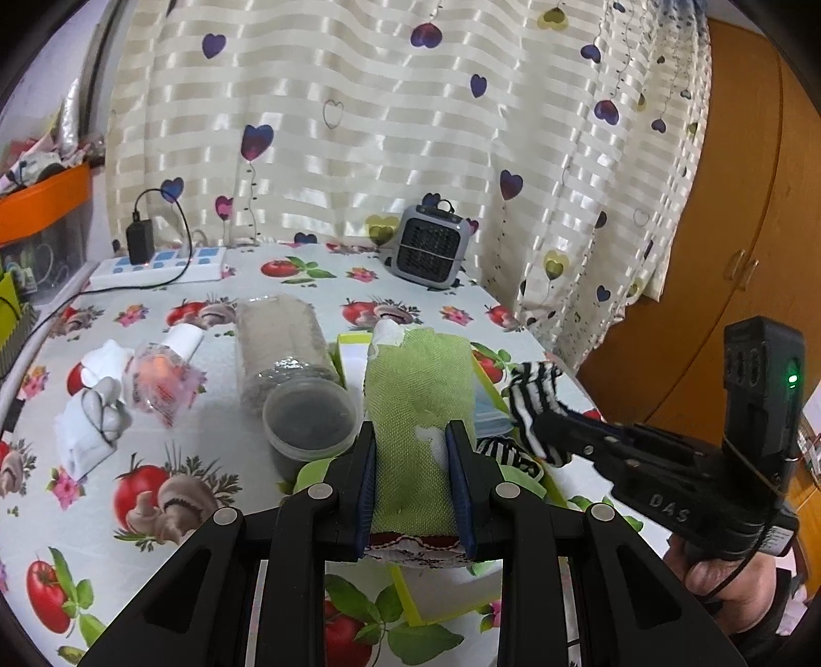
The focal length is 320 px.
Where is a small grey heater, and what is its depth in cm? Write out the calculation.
Location: (429, 244)
Edges: (396, 233), (464, 256)
Apparent size = √((464 − 396)² + (256 − 233)²) = 72 px
Real size ≈ 11.9 cm
Depth = focal length × real size / apparent size = 320 × 11.9 / 72 = 52.9 cm
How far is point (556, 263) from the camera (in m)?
0.701
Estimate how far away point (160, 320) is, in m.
0.314
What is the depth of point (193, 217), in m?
0.441
